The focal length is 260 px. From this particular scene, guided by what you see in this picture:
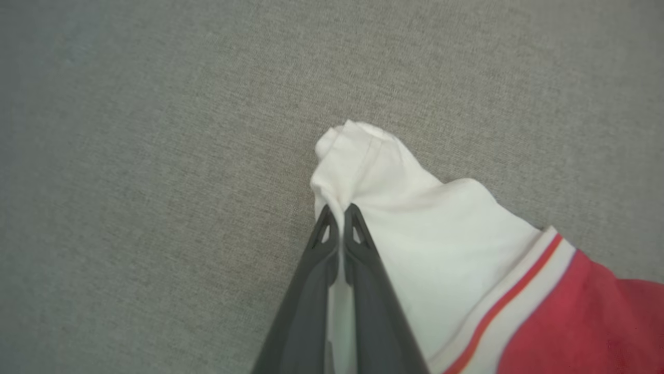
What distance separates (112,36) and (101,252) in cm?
13.0

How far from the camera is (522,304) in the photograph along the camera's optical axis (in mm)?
121

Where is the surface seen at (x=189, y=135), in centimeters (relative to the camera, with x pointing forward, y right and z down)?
(13.9, -7.8, -2.8)

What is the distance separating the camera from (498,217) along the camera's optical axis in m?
0.13

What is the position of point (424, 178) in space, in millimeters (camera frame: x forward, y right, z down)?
(128, 47, -4)

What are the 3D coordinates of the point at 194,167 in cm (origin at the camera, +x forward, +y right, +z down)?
(13.7, -7.3, -1.0)

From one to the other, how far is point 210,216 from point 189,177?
0.96 inches

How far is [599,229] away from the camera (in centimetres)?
12.8

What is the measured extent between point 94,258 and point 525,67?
0.871 feet

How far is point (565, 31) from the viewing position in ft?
0.49

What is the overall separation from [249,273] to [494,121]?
0.15 metres

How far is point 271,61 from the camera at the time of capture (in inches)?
5.72

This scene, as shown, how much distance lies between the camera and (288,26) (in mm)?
150

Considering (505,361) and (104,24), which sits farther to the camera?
(104,24)

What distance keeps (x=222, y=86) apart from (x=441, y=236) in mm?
141

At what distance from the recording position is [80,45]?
151 mm

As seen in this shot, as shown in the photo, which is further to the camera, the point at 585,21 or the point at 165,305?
the point at 585,21

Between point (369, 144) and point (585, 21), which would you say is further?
point (585, 21)

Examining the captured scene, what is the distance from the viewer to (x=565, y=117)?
0.14 metres

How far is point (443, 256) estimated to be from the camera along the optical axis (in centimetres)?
12.2

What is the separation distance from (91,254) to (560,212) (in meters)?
0.25
